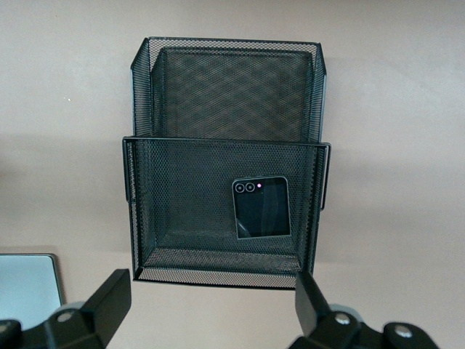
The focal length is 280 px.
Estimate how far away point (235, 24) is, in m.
0.450
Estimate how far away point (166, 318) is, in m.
0.578
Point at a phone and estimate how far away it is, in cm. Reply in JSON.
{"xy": [262, 214], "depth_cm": 37.5}
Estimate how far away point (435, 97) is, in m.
0.463
